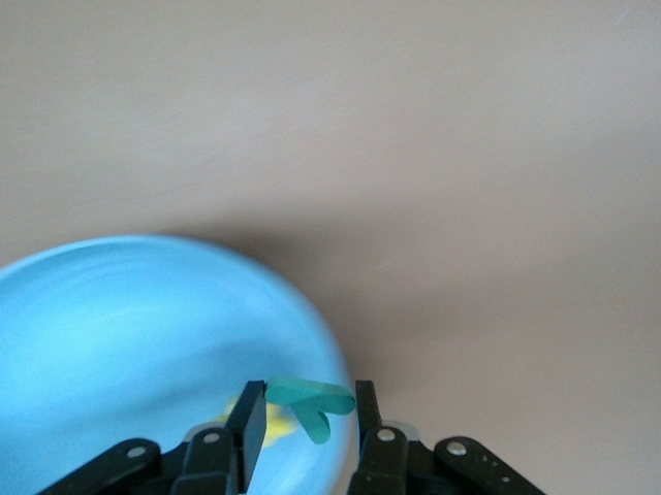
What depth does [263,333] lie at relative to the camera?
212mm

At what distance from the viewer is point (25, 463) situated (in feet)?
0.641

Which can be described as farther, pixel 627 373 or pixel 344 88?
pixel 627 373

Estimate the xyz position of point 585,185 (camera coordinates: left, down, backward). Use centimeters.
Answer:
(-16.2, -4.3, -25.6)

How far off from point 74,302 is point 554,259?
27.6cm

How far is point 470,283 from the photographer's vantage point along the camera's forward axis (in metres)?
0.246

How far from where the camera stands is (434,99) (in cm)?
22.5

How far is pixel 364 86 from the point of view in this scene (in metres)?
0.215

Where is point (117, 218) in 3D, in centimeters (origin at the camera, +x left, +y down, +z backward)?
(10.6, -1.7, -19.6)

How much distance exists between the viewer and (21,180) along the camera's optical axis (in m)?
0.184

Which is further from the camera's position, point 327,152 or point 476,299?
point 476,299

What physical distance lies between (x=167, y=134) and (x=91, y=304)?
91 millimetres

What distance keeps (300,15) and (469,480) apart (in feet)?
0.693

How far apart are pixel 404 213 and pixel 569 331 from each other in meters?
0.147

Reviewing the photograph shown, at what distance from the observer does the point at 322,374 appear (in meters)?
0.215

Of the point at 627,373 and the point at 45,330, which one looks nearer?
the point at 45,330

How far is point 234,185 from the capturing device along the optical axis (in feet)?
0.676

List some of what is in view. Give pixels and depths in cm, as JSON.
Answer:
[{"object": "yellow letter", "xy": [275, 426], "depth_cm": 22.0}, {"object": "blue plate", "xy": [104, 309], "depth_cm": 19.4}]
